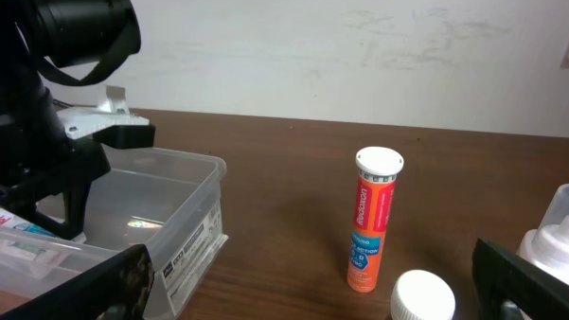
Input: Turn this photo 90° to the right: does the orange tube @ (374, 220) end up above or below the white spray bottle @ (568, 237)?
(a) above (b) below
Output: (a)
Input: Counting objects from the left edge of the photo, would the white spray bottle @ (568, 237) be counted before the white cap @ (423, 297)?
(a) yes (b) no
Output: (b)
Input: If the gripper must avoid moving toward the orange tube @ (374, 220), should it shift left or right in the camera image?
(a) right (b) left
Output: (b)
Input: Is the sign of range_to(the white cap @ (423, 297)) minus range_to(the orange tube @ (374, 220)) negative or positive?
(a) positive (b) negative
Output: (b)
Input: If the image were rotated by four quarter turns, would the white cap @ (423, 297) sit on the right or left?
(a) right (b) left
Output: (a)
